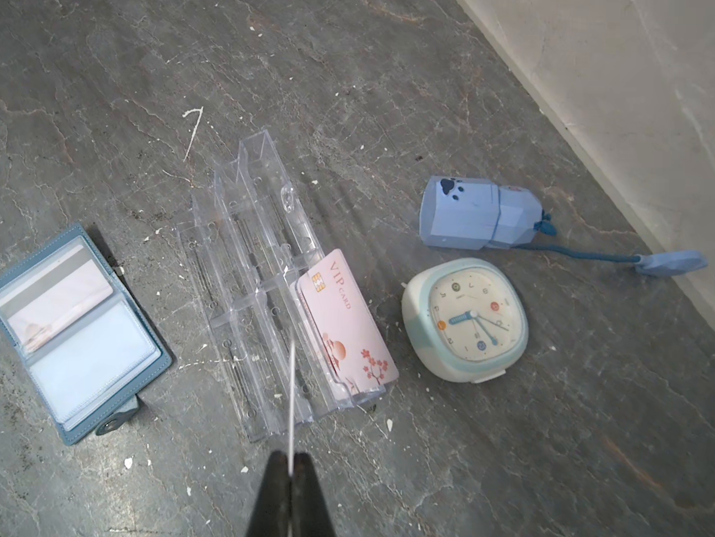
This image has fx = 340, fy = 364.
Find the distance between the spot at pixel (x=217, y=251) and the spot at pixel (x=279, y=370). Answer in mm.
roughly 124 mm
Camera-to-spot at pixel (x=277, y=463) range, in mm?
roughly 84 mm
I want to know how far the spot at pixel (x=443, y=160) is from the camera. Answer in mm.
roughly 411 mm
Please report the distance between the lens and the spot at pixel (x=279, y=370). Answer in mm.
roughly 293 mm
